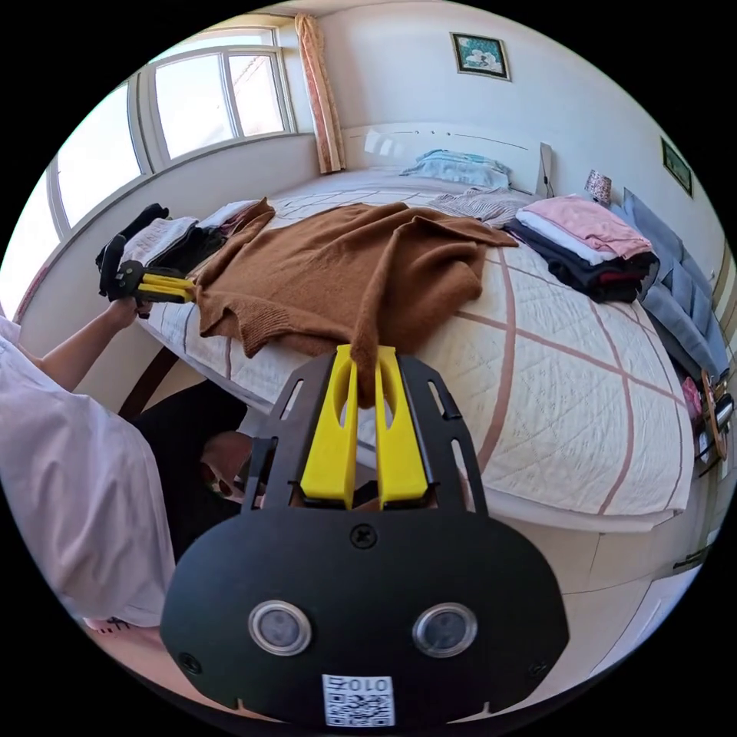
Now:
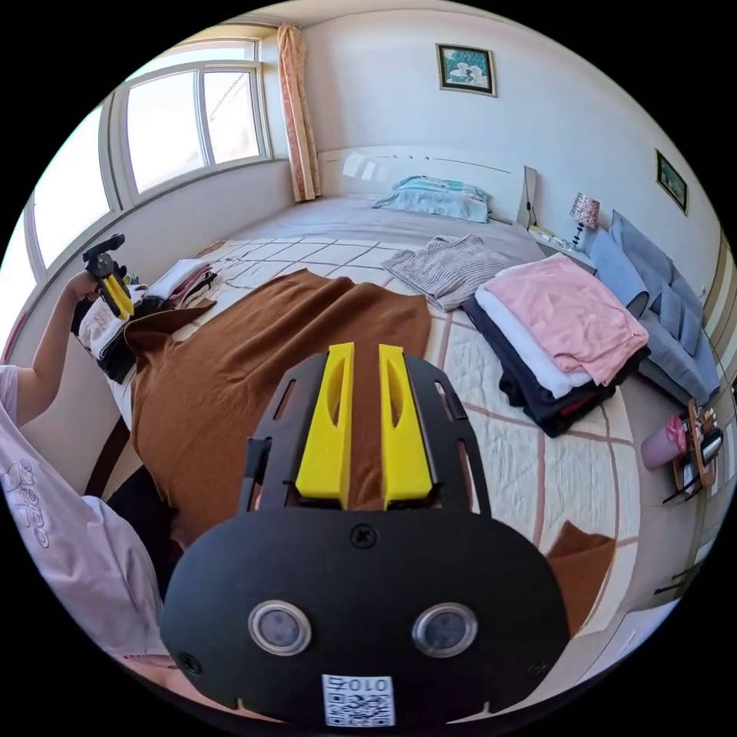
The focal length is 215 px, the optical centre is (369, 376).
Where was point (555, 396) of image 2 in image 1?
[592, 264]
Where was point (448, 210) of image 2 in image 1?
[472, 179]
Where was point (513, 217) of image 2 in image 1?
[533, 189]
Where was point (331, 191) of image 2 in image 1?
[355, 164]
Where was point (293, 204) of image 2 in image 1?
[319, 175]
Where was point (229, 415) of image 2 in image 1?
[319, 269]
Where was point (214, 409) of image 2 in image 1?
[299, 269]
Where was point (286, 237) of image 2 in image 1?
[325, 192]
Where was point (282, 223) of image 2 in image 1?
[315, 187]
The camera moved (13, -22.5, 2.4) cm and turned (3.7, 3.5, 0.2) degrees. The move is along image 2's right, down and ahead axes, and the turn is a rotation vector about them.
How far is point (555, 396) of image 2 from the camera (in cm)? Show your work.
Match in image 1: (592, 264)
Lens distortion: too large to triangulate
Depth by eye ≈ 24.5 cm
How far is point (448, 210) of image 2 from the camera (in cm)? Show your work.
Match in image 1: (472, 179)
Lens distortion: too large to triangulate
Depth by eye ≈ 118.2 cm
